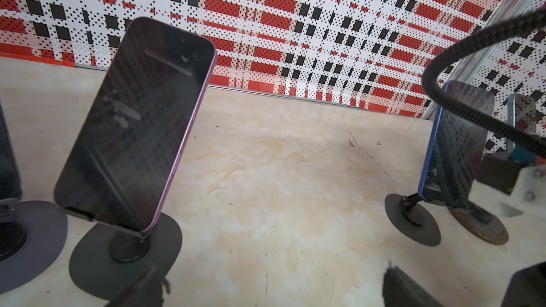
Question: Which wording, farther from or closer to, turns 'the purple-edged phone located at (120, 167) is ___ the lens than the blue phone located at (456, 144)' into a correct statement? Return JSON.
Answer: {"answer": "closer to"}

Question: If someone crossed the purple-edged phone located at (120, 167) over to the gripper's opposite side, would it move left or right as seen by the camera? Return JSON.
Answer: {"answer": "right"}

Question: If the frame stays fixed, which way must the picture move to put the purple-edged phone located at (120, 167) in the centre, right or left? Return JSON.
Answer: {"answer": "right"}

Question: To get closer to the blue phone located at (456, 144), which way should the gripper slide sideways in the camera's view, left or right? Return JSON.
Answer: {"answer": "right"}

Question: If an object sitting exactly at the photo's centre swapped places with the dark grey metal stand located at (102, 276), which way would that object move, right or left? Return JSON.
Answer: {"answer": "left"}

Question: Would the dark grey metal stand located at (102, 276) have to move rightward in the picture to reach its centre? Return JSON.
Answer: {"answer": "yes"}

